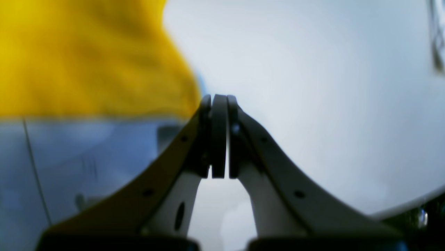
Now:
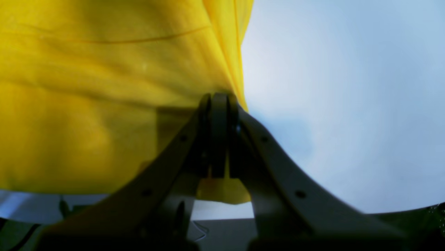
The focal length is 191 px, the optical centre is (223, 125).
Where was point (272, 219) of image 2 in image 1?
on the gripper
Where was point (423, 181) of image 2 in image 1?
hidden
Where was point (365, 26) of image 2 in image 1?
hidden
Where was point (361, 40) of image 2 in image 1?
hidden
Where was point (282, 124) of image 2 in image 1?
[225, 210]
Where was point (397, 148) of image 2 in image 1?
hidden
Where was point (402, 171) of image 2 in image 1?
hidden
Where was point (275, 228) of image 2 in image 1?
on the gripper
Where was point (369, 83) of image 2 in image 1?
hidden
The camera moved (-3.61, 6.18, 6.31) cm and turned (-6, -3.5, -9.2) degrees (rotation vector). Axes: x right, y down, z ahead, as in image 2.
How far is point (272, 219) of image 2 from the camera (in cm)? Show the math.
Match in image 1: it moves with the camera, so can't triangulate
Estimated depth ~ 6.6 cm
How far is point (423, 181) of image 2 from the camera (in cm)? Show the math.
Match in image 1: hidden, so can't triangulate
Estimated depth ~ 16.9 cm
